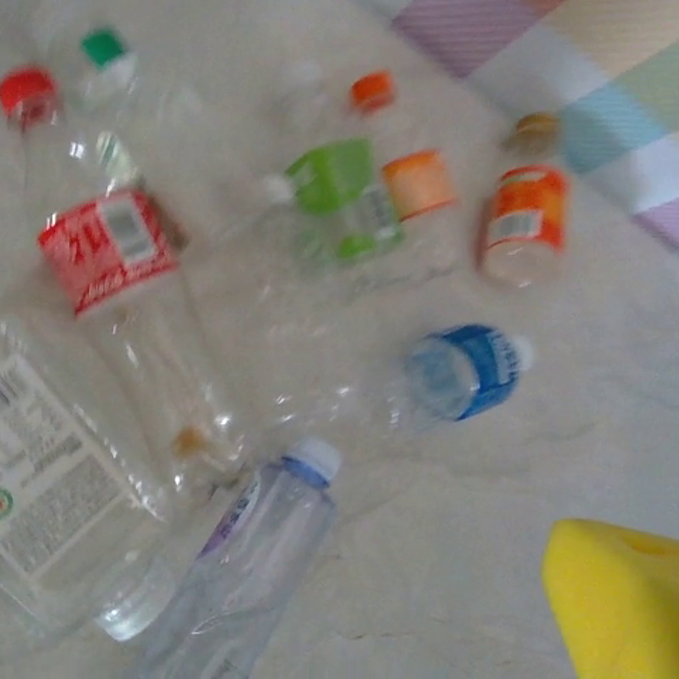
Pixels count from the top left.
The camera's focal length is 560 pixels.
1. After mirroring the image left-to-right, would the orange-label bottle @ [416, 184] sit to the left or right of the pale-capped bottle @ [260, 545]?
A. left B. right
A. left
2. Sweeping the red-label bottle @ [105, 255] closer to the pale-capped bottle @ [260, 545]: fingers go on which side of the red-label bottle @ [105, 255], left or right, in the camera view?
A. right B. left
B. left
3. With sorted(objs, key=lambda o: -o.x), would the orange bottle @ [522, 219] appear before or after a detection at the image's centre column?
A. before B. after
A. before
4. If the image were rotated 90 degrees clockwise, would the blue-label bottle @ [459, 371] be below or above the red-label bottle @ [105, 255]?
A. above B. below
B. below
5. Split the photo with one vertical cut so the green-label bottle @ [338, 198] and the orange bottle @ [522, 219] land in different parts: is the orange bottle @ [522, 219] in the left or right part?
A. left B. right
B. right
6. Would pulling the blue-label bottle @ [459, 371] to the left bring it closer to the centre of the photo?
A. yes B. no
A. yes
